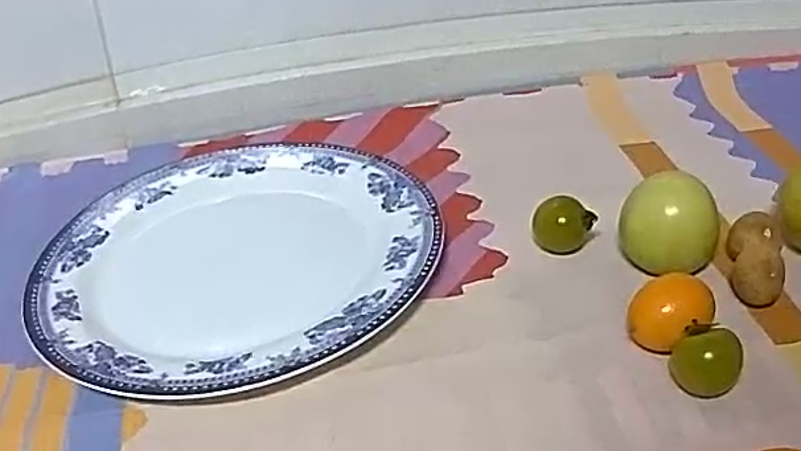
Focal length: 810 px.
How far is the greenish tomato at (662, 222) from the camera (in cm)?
38.1
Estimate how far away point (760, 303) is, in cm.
35.5
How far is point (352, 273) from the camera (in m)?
0.392
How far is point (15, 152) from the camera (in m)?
0.486
